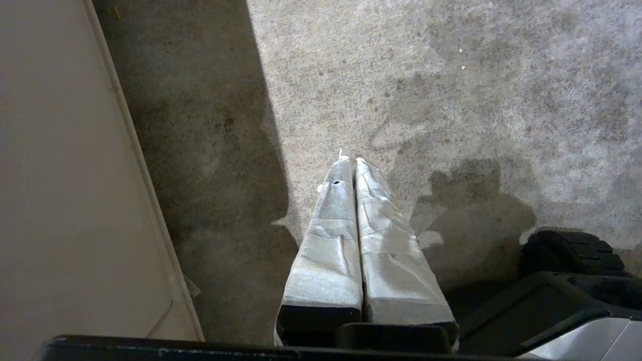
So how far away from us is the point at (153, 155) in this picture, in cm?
about 50.4 cm
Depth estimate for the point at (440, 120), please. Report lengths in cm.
about 47.8 cm
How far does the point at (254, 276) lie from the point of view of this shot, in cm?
about 54.5 cm
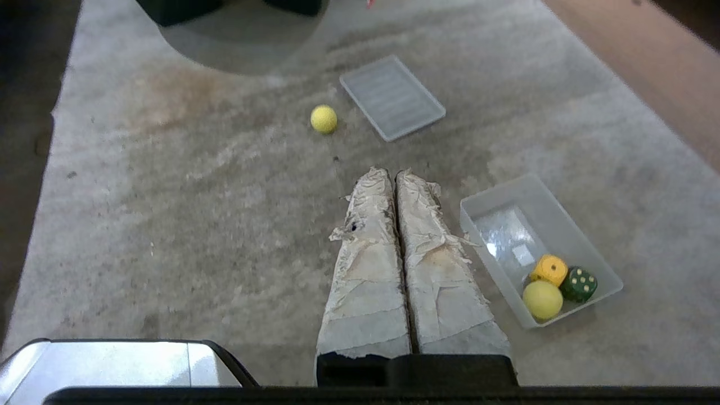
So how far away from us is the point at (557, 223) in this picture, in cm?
about 71.6 cm
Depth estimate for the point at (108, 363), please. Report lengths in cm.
about 43.4 cm
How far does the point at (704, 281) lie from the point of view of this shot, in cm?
about 68.8 cm
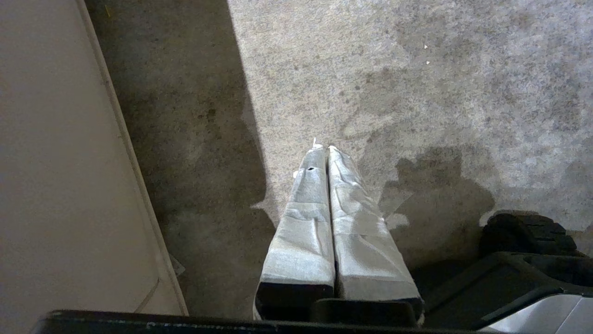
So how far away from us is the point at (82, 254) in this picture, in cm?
about 24.2 cm
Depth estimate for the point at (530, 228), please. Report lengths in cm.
about 42.1 cm
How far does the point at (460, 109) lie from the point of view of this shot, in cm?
about 47.4 cm
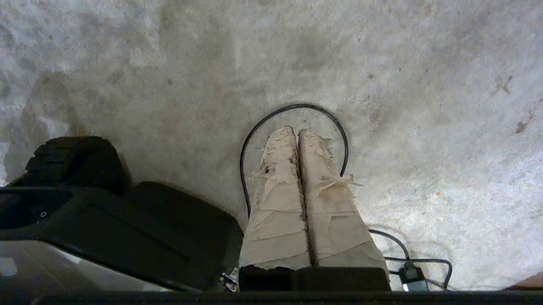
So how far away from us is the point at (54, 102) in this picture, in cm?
about 43.1 cm
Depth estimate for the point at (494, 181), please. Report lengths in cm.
about 45.7 cm
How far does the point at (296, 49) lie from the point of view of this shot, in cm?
about 37.2 cm
